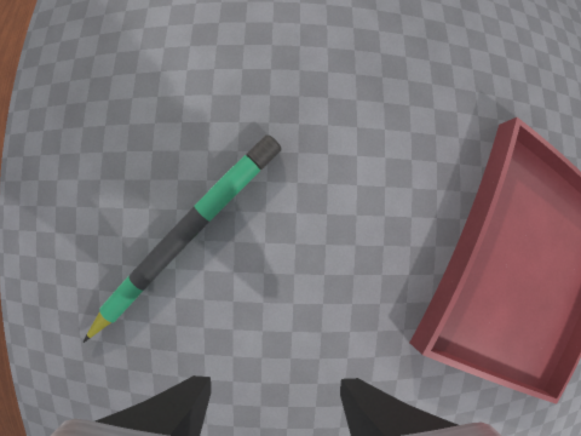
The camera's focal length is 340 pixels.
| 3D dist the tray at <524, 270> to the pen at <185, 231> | 18 cm. |
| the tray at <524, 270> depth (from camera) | 16 cm. |
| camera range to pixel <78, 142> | 15 cm. |
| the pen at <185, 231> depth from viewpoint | 15 cm. |
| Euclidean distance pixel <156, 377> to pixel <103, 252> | 7 cm. |
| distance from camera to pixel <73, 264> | 15 cm. |
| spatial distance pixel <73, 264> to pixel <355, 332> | 15 cm. |
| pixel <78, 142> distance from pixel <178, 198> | 7 cm. |
